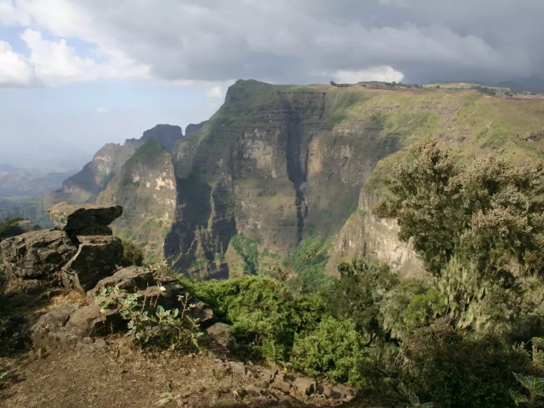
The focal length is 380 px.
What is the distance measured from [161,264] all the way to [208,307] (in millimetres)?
2017

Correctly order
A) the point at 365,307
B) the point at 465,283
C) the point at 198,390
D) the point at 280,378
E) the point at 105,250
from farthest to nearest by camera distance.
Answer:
the point at 365,307 > the point at 465,283 > the point at 105,250 > the point at 280,378 > the point at 198,390

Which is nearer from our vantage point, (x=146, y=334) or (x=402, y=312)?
(x=146, y=334)

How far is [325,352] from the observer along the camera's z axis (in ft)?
34.9

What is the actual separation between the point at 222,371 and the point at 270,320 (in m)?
3.00

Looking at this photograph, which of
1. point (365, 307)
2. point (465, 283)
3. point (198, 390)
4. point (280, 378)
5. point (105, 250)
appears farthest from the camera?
point (365, 307)

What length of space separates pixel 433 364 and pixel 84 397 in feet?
24.3

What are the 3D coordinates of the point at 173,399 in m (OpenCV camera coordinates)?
(-1.86, 3.69, 7.11)

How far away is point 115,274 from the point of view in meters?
10.9

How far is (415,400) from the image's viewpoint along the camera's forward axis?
691cm

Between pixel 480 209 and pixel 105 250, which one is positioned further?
pixel 480 209

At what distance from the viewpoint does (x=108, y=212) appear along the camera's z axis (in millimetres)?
15475

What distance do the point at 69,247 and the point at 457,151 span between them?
24053mm

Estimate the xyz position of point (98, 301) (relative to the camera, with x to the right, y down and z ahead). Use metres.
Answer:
(-4.38, 2.46, 9.46)

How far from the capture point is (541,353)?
443 inches

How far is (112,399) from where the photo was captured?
7051 mm

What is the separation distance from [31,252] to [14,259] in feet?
2.01

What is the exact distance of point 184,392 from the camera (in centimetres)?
738

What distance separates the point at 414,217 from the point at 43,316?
50.9ft

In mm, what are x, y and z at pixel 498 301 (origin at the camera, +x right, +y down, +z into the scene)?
(8994, 3885, 15020)

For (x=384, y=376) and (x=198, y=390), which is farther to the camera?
(x=384, y=376)

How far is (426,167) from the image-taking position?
58.1ft

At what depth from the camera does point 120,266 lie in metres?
12.1
